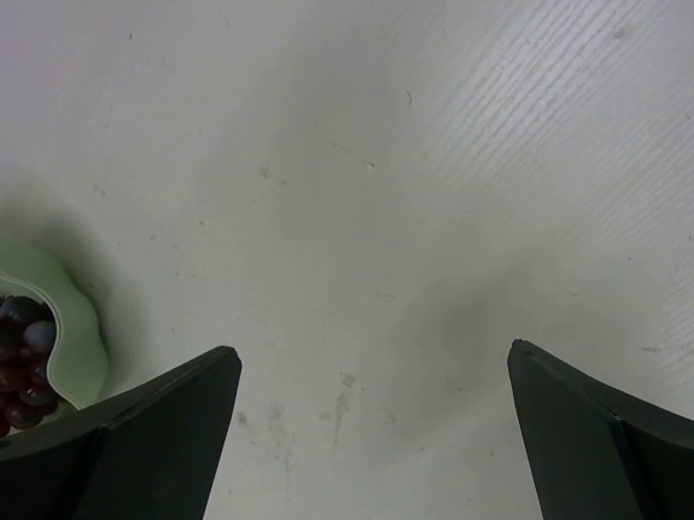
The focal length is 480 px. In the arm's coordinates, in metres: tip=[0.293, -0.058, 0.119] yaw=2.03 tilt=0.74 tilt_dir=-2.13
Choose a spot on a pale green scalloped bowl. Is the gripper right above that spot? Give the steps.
Pale green scalloped bowl: at (33, 274)
Going straight down, the gripper lands at: (464, 286)
Error right in the picture ≈ -0.267 m
Error up in the picture ≈ -0.004 m
Picture right, in the arm's axes = (cos(yaw), sin(yaw)) = (cos(2.03), sin(2.03)) = (-0.443, 0.896)
Picture up, in the arm's axes = (-sin(yaw), cos(yaw)) = (-0.896, -0.443)
Move = error right * picture right + error up * picture up = -0.267 * (-0.443, 0.896) + (-0.004) * (-0.896, -0.443) = (0.122, -0.237) m
New position = tip + move = (0.293, -0.058) + (0.122, -0.237) = (0.415, -0.295) m
Length of the move = sqrt(0.122^2 + (-0.237)^2) = 0.267 m
Lined up (within 0.02 m)? 0.267 >= 0.02, so no
